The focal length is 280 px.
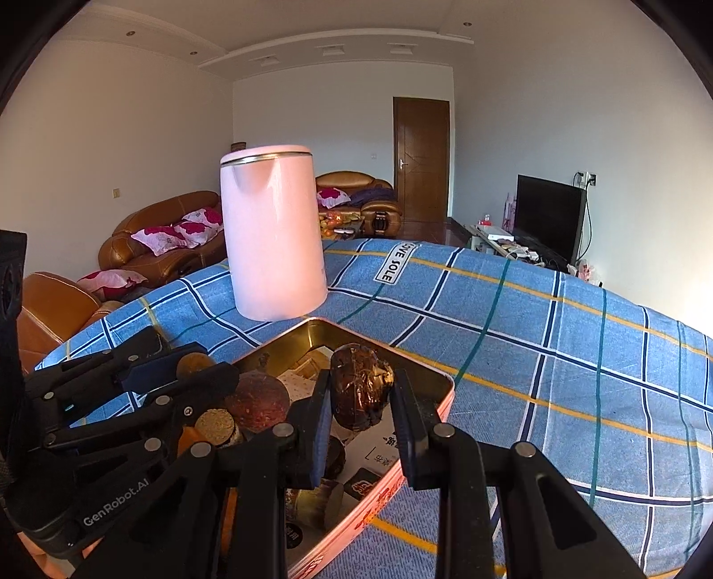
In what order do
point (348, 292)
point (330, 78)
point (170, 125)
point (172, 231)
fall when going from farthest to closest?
point (330, 78)
point (170, 125)
point (172, 231)
point (348, 292)

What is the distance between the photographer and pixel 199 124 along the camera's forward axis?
2.726 metres

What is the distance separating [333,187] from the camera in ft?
11.670

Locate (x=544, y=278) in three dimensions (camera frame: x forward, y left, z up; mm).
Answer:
(307, -249, 38)

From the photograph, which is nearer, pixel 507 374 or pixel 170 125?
pixel 507 374

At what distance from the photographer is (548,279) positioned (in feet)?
0.999

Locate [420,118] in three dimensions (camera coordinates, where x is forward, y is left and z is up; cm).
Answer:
(346.0, -94.9, 294.1)

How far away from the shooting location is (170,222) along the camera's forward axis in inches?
84.48

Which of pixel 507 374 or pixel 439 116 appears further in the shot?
pixel 439 116

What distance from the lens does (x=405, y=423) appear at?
0.085 meters

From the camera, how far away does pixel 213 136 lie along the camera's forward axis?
3.071 meters

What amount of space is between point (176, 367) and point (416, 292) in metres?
0.300

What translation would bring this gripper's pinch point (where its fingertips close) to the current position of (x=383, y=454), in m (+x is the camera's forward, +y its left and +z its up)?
(0.046, -0.016, -0.069)

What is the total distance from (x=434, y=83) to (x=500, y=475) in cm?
478.0

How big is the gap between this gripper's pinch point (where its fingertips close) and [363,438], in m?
0.088

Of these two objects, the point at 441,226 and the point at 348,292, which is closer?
the point at 348,292

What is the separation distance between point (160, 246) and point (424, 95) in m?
4.089

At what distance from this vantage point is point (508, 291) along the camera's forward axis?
0.317m

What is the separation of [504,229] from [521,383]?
2311 mm

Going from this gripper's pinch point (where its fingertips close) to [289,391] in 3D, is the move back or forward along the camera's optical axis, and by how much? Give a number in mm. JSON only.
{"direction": "forward", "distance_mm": 106}

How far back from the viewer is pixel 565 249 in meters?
1.219

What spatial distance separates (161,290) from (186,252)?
1808 mm

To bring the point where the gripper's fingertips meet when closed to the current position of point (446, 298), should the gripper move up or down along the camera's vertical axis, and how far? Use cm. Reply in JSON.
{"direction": "up", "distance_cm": 4.7}

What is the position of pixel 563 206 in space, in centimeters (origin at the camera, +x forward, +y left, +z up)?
(118.0, -117.1, 57.9)

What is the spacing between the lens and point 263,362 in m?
0.223

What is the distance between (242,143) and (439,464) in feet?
15.867

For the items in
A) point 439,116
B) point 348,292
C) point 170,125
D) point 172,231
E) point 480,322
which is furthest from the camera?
point 439,116
